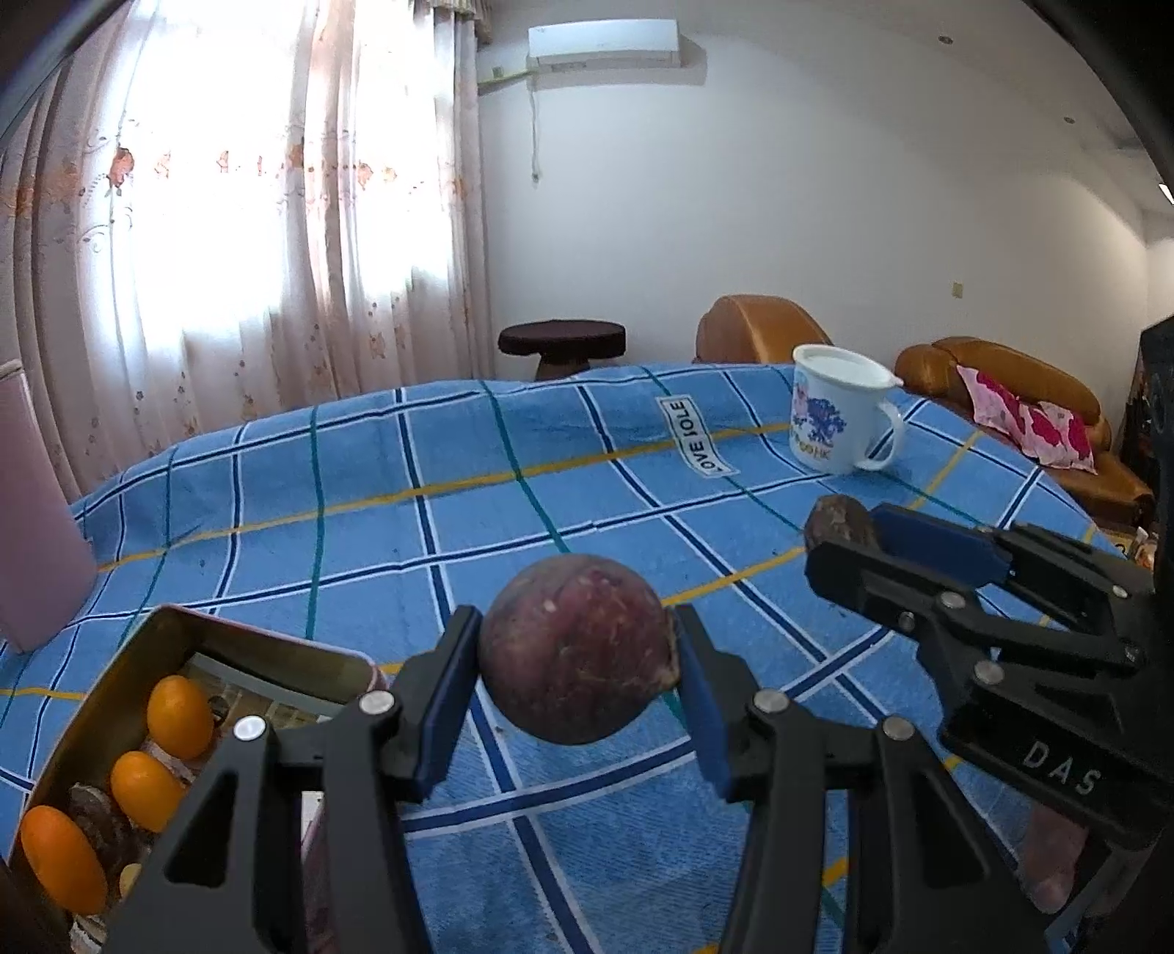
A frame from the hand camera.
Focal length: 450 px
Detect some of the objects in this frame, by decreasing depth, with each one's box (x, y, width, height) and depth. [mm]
- dark brown stool: [498, 319, 128, 62], 1898 mm
- brown leather sofa: [696, 294, 136, 69], 1294 mm
- white floral mug: [790, 344, 115, 129], 308 mm

